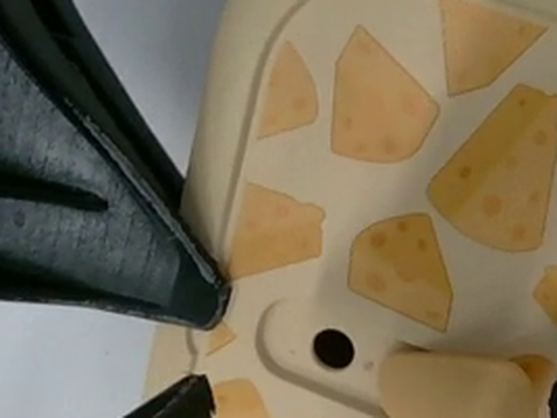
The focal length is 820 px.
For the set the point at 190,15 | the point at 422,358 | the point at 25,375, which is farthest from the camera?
the point at 25,375

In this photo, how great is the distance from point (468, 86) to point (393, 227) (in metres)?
0.03

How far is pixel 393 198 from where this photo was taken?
172 millimetres

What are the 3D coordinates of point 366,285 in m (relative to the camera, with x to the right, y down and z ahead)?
(0.020, 0.017, 0.178)

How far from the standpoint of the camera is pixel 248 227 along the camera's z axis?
18.7 centimetres

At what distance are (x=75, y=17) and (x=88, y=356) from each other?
0.14 meters

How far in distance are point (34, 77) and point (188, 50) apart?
0.308 feet

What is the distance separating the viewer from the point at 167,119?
0.26m

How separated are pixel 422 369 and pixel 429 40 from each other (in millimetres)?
69

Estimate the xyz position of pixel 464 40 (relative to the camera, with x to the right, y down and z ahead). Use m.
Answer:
(0.037, -0.033, 0.159)

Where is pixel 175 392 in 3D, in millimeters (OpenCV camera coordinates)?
(-17, 30, 137)

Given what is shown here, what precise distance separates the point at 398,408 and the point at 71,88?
95mm

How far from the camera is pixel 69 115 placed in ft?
0.54

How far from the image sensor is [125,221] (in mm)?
177

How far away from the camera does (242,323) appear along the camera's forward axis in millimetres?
193

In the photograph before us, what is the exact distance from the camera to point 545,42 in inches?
5.99

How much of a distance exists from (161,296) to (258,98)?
0.05 metres

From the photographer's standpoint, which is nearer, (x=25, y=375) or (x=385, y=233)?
(x=385, y=233)

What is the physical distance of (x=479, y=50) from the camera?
158mm

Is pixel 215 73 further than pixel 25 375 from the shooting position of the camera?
No

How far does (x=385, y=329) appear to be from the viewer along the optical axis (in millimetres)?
178

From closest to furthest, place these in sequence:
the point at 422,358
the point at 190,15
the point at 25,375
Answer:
the point at 422,358 → the point at 190,15 → the point at 25,375
